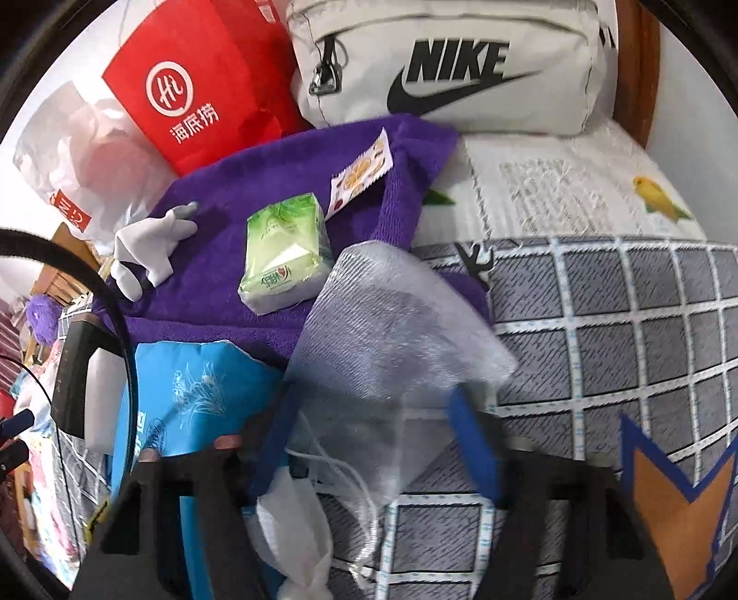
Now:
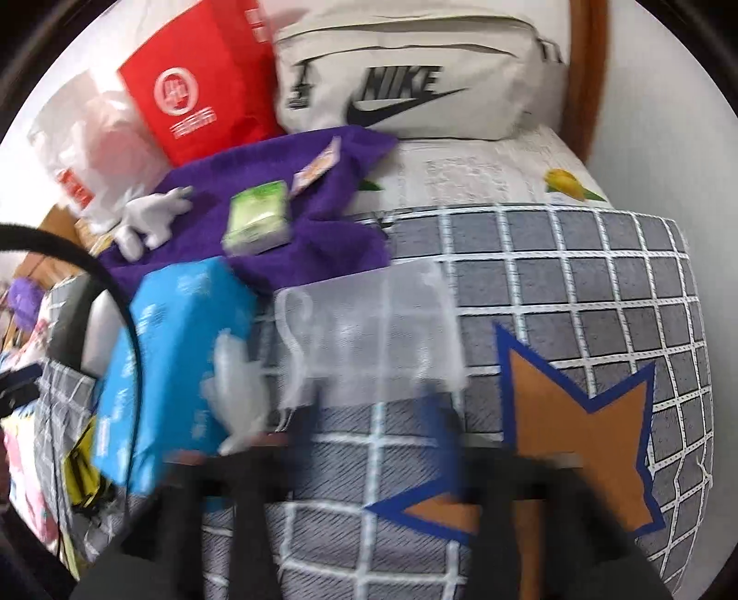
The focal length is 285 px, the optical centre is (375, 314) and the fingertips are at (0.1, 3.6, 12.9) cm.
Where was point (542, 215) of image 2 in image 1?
[665, 256]
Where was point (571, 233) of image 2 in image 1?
[691, 280]
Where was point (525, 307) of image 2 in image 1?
[650, 387]
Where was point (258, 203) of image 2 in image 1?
[284, 231]
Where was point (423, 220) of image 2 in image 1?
[532, 262]
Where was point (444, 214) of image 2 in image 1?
[559, 254]
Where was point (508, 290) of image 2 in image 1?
[636, 367]
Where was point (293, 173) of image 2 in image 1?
[329, 179]
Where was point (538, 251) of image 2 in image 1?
[664, 308]
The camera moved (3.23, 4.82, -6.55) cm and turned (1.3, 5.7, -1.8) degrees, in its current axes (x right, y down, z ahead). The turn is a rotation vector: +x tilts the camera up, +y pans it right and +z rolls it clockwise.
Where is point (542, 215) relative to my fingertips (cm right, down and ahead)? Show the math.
Same point in image 1: (665, 256)
Lens distortion: too large to triangulate
Depth ≈ 17.9 cm
Right of the camera ≈ 12.6 cm
Down from the camera ≈ -7.5 cm
Offset = (right, down, depth) - fingertips = (12.6, -7.5, 17.9) - (0.1, 3.6, 12.9) = (12.5, -11.1, 5.0) cm
Between the fingers? no
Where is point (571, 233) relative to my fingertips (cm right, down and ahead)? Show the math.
Same point in image 1: (691, 280)
Lens distortion: too large to triangulate
Depth ≈ 17.0 cm
Right of the camera ≈ 14.7 cm
Down from the camera ≈ -6.1 cm
Offset = (right, down, depth) - fingertips = (14.7, -6.1, 17.0) - (0.1, 3.6, 12.9) = (14.6, -9.7, 4.1) cm
Between the fingers? no
